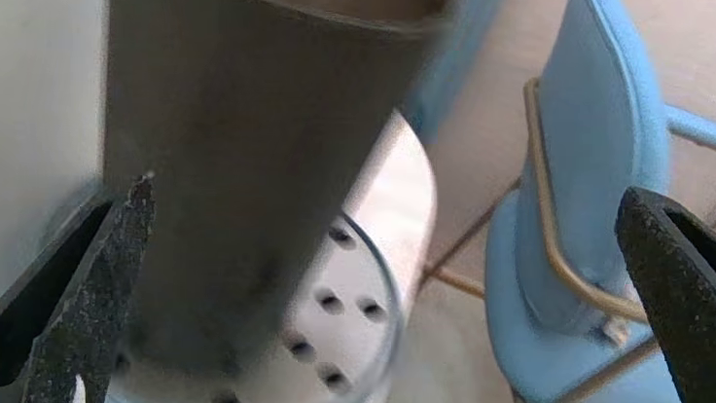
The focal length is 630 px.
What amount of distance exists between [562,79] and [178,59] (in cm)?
78.0

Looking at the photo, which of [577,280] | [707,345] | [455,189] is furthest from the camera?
[455,189]

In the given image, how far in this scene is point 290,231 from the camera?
0.165 m

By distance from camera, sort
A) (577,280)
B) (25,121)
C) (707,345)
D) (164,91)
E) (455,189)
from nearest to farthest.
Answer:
(707,345), (164,91), (25,121), (577,280), (455,189)

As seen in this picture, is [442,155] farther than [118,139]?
Yes

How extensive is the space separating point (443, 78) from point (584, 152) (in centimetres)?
57.6

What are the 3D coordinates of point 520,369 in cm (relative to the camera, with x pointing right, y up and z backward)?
(21.9, -22.5, -86.0)

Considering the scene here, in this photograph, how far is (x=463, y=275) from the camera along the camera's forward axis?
1.549 meters

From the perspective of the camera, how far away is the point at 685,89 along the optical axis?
1.223 metres

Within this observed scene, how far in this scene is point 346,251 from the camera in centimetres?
25.7

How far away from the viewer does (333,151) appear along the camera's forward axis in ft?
0.490

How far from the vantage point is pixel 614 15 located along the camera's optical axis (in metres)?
0.760

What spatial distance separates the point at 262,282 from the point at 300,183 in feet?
0.125

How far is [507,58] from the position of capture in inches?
49.94

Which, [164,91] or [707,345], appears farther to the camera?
[164,91]

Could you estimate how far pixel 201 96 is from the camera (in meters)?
0.135

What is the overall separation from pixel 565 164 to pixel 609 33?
152mm

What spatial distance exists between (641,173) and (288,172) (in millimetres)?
559

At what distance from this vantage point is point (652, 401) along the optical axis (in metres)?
0.802

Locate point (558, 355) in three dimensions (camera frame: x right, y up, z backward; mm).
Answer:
(261, -200, -834)

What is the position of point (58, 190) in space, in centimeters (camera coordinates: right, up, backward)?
(-9.9, 0.4, -20.9)

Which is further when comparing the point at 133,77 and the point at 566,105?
the point at 566,105

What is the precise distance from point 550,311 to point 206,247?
2.311ft
